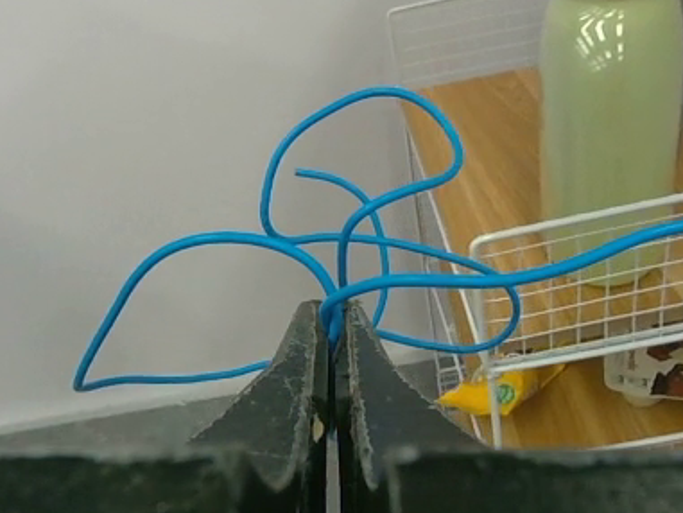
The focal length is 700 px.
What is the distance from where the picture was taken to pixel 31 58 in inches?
26.69

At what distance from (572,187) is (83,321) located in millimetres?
708

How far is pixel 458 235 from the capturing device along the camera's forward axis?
40.2 cm

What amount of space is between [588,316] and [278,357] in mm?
254

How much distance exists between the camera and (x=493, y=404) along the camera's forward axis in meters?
0.35

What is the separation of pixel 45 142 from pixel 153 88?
0.13 metres

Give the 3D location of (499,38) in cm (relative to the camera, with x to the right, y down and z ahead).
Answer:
(15.7, -21.7, 69.0)

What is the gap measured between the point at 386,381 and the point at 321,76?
2.086ft

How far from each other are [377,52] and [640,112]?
433 mm

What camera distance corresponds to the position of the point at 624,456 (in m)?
0.03

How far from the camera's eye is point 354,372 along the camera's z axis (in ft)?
0.34

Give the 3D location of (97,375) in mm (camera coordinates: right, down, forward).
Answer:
(-324, 158, 933)

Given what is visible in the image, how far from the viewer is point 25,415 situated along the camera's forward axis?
0.96 metres

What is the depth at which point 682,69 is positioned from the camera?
297 millimetres

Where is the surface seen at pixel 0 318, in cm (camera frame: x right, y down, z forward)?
(-42.2, 7.6, 86.7)

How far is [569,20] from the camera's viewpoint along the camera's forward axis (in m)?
0.29

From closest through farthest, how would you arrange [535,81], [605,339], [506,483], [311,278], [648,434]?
[506,483] < [605,339] < [648,434] < [535,81] < [311,278]

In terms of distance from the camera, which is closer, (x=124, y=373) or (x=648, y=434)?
(x=648, y=434)

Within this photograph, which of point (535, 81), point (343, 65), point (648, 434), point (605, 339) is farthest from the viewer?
point (343, 65)

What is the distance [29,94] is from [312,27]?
294 mm

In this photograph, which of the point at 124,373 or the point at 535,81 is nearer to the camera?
the point at 535,81

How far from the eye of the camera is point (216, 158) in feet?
2.47

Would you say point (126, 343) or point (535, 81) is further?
point (126, 343)
